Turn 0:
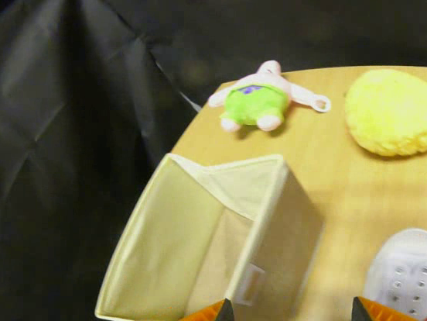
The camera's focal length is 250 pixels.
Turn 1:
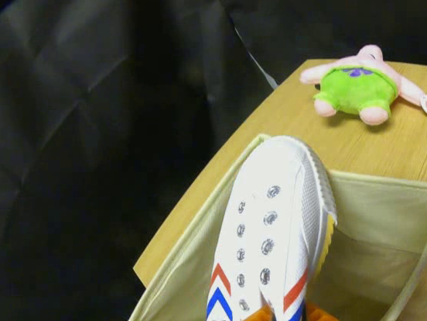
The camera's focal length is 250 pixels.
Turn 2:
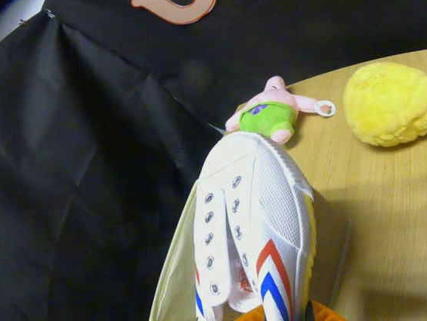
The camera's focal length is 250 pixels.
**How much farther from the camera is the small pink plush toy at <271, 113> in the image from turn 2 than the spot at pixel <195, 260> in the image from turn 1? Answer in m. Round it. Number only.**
0.29

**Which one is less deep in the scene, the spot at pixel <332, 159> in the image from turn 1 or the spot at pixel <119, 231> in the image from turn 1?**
spot at pixel <332, 159> in the image from turn 1

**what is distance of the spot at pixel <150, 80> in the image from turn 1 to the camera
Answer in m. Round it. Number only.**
0.83

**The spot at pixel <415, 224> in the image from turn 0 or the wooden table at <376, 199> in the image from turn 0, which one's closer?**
spot at pixel <415, 224> in the image from turn 0

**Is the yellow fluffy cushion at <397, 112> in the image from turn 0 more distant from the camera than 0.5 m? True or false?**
False

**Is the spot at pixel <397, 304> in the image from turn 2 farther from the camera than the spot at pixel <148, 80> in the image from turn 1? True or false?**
False

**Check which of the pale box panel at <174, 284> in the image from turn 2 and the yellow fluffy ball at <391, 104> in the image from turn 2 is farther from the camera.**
pale box panel

